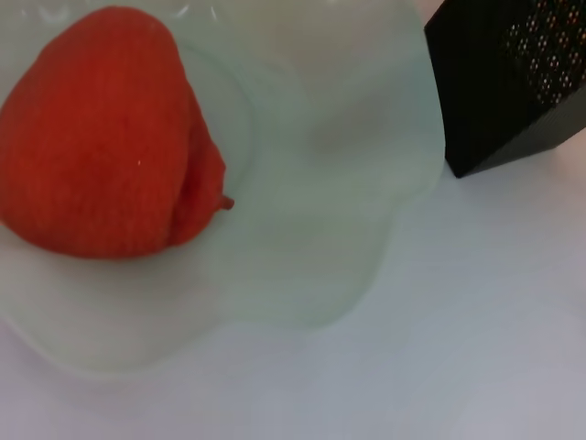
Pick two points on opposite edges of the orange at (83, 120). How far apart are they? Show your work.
True size ≈ 7.5 cm
Edges: (51, 41), (138, 255)
Size in pixels = sqrt((138 - 51)^2 + (255 - 41)^2) = 231 px
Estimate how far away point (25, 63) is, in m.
0.231
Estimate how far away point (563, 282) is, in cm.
27.8
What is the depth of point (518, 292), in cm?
26.8
